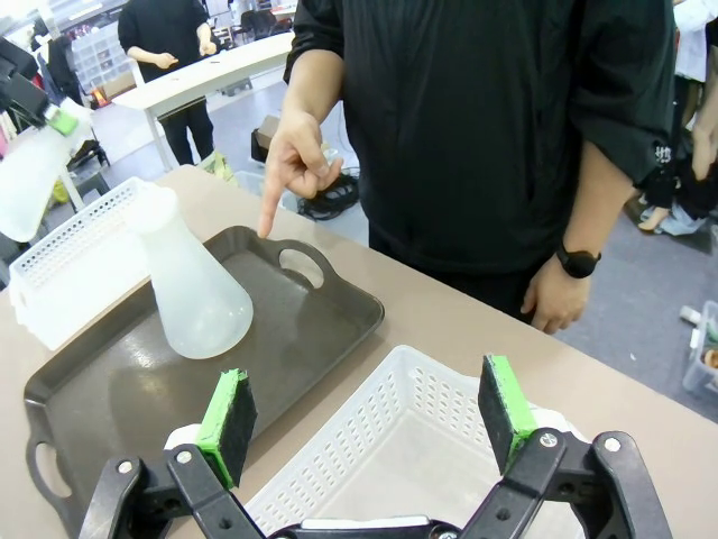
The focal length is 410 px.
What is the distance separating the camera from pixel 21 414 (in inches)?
14.71

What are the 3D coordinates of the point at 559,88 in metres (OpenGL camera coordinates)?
(0.203, 0.195, -0.348)

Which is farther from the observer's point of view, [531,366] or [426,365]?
[531,366]

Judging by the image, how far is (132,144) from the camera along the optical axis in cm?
350.3

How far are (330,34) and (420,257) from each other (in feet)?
1.097

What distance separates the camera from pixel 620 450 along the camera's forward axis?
7.4 centimetres

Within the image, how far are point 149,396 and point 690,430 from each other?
552mm

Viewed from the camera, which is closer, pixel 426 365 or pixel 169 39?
pixel 426 365

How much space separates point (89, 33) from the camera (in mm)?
4435

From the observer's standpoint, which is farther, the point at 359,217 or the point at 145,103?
the point at 359,217

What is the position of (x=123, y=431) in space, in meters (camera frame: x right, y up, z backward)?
(-0.249, -0.160, -0.356)

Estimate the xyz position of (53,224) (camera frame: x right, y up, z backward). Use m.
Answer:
(-2.491, 0.450, -2.606)

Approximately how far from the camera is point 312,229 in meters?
0.568

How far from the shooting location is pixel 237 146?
3.012 meters

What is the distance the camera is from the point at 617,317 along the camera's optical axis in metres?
1.427

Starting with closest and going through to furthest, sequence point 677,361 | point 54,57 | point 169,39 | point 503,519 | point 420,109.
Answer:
point 503,519, point 420,109, point 677,361, point 169,39, point 54,57

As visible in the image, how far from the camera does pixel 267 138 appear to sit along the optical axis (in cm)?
218.5

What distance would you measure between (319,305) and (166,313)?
16.8 centimetres

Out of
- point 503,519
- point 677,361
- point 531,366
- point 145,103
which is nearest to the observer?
point 503,519

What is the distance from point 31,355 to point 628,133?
80.1cm

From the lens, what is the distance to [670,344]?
4.218 ft

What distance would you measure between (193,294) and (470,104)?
13.20 inches

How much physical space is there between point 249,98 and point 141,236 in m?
4.291
